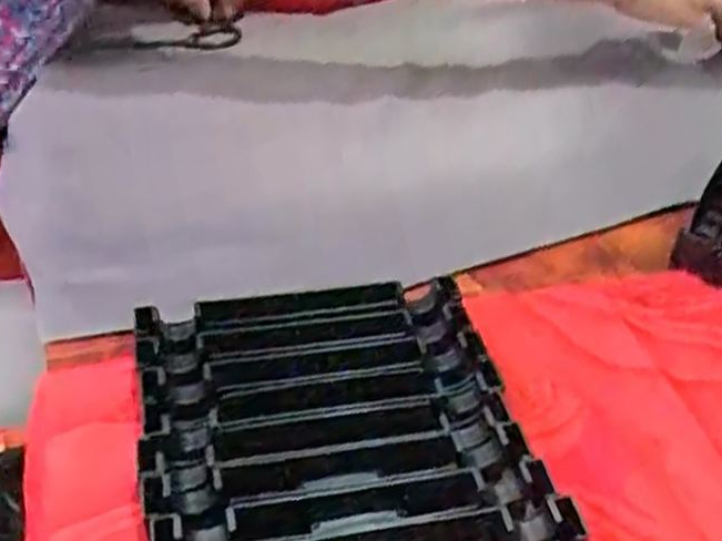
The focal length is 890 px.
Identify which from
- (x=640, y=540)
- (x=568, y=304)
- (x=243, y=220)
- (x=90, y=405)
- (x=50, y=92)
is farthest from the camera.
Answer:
(x=243, y=220)

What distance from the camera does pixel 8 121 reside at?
2.798ft

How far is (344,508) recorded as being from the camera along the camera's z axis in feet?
1.429

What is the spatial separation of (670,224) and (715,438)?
197 mm

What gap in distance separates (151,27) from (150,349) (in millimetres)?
507

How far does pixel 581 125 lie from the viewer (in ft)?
2.845

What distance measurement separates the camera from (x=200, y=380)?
1.620 feet

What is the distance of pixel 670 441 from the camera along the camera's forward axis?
0.503 metres

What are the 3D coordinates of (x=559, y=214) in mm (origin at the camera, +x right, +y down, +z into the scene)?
(199, -56, 886)

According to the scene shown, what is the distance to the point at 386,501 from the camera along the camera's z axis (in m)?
0.438

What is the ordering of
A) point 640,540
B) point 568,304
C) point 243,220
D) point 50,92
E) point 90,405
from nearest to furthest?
point 640,540 → point 90,405 → point 568,304 → point 50,92 → point 243,220

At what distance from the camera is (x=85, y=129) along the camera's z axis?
89.1 centimetres

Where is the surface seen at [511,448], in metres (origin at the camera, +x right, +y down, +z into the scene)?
(0.079, 0.093, 0.464)

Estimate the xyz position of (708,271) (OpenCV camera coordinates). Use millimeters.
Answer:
(245, 0, 621)

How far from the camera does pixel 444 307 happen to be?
0.544 meters

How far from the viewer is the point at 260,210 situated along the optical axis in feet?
3.060

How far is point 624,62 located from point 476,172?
0.190 meters

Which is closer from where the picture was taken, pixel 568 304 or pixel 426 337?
pixel 426 337

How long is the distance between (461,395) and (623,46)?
52.2cm

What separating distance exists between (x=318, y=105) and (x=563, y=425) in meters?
0.477

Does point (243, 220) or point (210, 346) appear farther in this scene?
point (243, 220)

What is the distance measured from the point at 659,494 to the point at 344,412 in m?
0.177

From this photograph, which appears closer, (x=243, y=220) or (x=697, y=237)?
(x=697, y=237)
